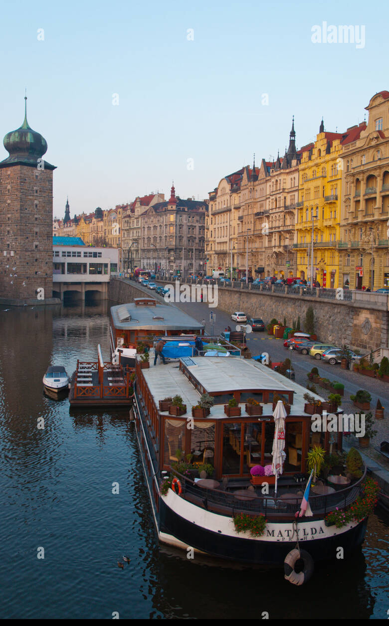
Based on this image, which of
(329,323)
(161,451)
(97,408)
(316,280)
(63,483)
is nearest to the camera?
(161,451)

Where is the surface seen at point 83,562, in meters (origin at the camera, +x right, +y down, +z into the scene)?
(-3.03, 6.83, 14.91)

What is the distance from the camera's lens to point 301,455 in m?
14.8

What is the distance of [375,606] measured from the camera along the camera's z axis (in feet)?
42.8

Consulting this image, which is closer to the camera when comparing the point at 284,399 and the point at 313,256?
the point at 284,399

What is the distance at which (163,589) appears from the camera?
13.7 m

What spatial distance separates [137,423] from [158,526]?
10445 mm

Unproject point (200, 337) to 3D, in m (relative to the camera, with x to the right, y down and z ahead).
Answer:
(0.30, 1.27, 28.66)

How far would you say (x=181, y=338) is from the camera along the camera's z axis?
2736 centimetres

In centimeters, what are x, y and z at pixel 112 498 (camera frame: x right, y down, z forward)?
(-283, 643, 1898)

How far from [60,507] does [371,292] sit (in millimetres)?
26305

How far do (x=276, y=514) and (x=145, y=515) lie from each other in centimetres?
622

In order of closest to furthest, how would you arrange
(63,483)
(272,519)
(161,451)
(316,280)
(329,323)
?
(272,519) < (161,451) < (63,483) < (329,323) < (316,280)

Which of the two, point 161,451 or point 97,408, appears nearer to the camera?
point 161,451

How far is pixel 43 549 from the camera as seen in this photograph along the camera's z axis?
15.6 m

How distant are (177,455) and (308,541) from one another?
4.04m

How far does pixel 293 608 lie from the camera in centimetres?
1279

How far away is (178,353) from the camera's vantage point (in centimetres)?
2453

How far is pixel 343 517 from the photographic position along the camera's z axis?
519 inches

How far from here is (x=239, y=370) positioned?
18.5 metres

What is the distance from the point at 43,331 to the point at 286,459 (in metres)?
51.8

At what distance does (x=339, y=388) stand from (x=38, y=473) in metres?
14.7

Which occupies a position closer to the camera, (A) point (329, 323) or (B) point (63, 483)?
(B) point (63, 483)
